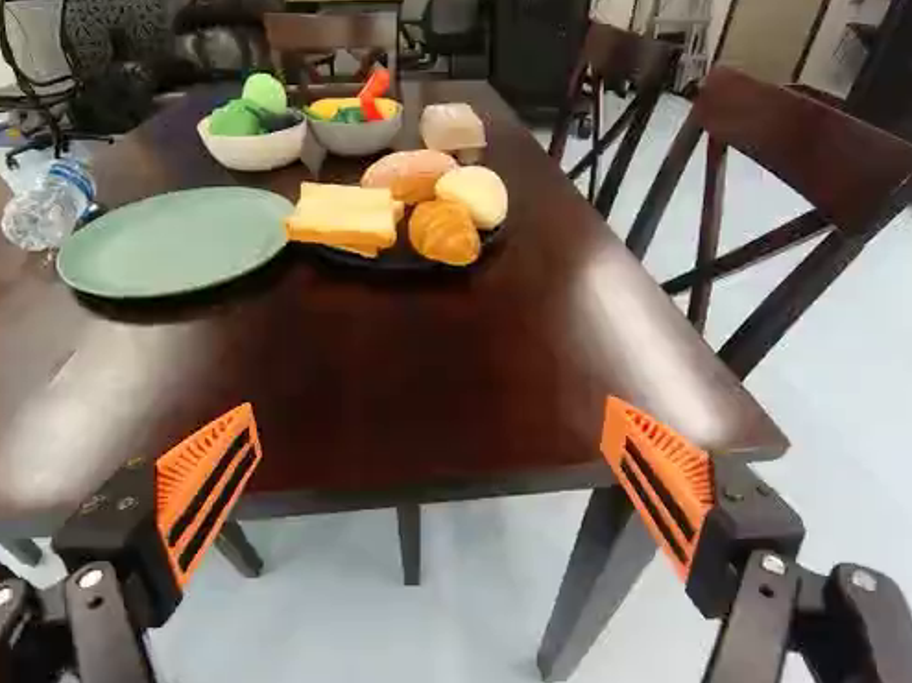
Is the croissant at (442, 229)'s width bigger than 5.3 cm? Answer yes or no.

yes

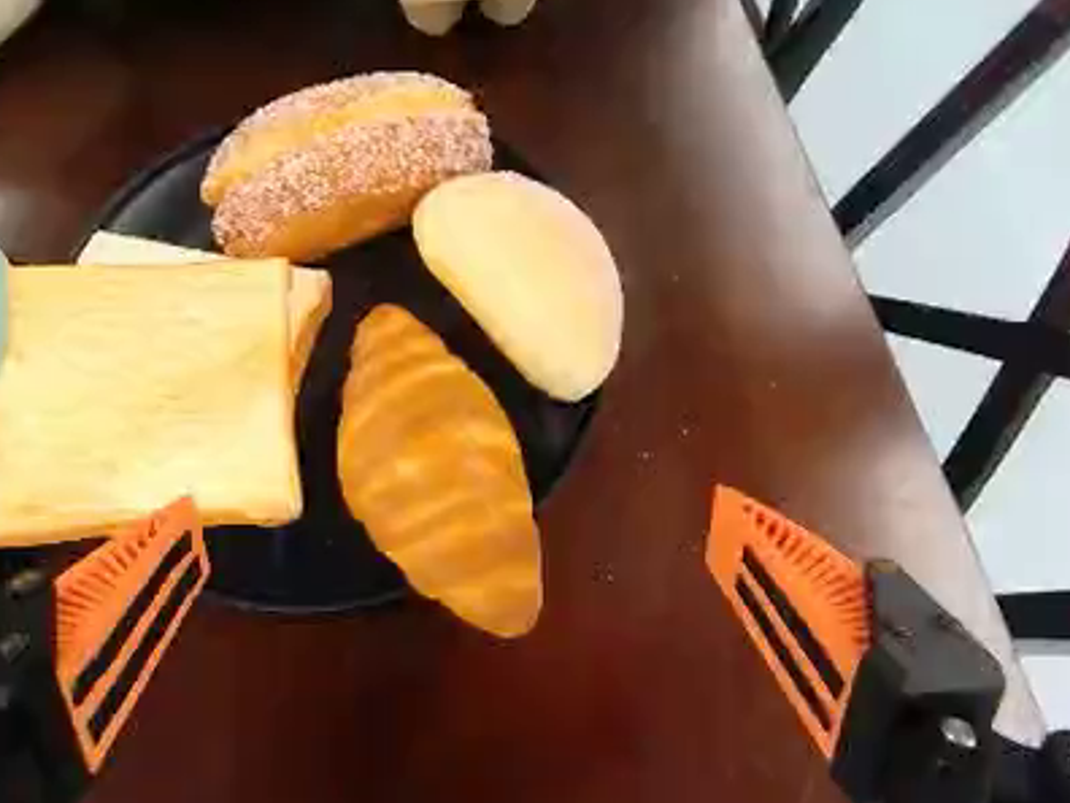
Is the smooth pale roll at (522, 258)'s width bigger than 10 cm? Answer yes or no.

no

